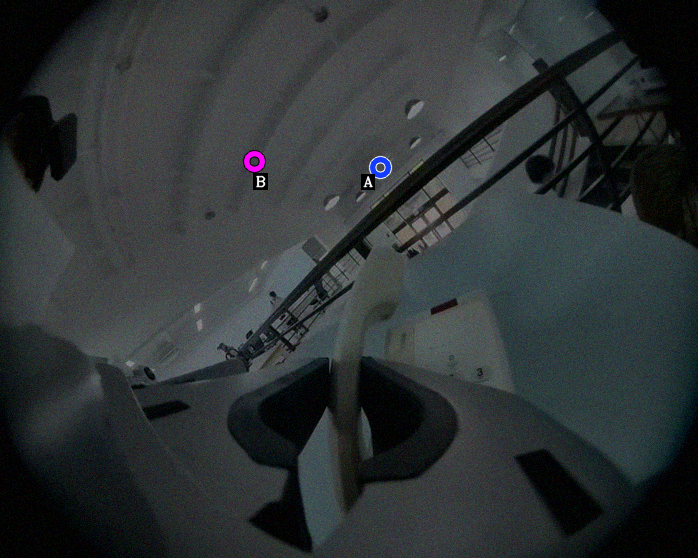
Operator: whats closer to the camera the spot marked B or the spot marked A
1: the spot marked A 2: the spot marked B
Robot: 2
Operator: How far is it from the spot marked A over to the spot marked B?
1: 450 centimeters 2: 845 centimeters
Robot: 1
